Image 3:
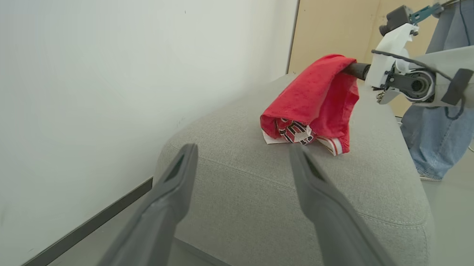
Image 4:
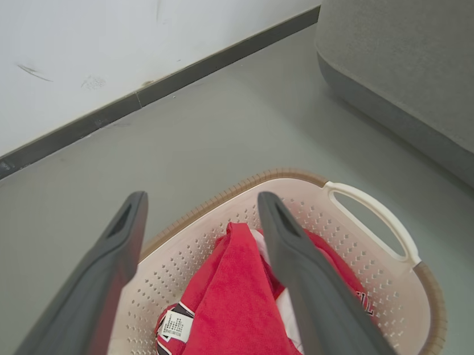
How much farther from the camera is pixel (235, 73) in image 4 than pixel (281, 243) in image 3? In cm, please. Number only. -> 32.2
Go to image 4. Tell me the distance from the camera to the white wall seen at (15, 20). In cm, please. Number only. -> 40.5
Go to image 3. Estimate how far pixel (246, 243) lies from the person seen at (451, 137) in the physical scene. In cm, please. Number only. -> 93.2
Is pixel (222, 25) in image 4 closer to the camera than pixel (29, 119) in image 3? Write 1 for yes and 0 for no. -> 0
